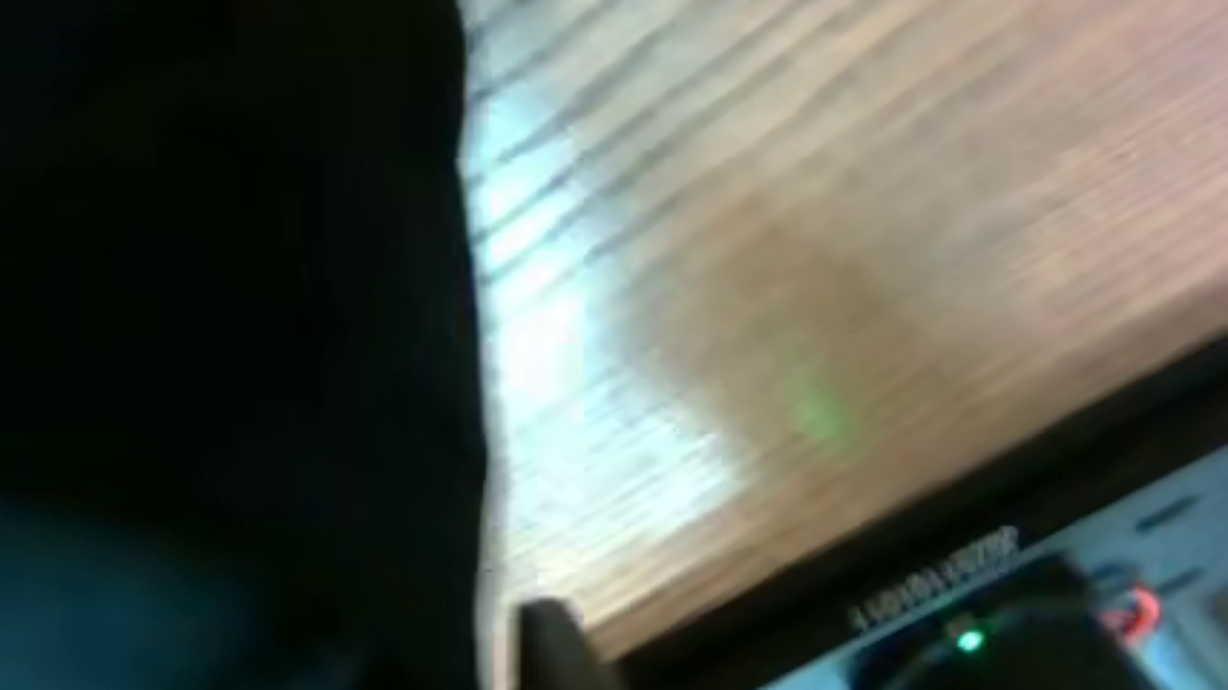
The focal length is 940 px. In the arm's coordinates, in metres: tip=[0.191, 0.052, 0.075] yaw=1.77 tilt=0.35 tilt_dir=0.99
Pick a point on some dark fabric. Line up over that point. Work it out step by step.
Dark fabric: pixel (21, 217)
Spot straight below the gripper: (361, 210)
Error right in the picture ≈ -0.051 m
Error up in the picture ≈ 0.010 m
Picture right, in the arm's axes = (cos(yaw), sin(yaw)) = (cos(1.77), sin(1.77)) = (-0.198, 0.980)
Picture up, in the arm's axes = (-sin(yaw), cos(yaw)) = (-0.980, -0.198)
Move = error right * picture right + error up * picture up = -0.051 * (-0.198, 0.980) + 0.010 * (-0.980, -0.198) = (0.000, -0.052) m
Goal = tip + move = (0.191, 0.052) + (0.000, -0.052) = (0.191, 0.000) m
Length of the move = sqrt(0.000^2 + (-0.052)^2) = 0.052 m
Lined up to begin with (within 0.02 m)? 0.052 >= 0.02, so no
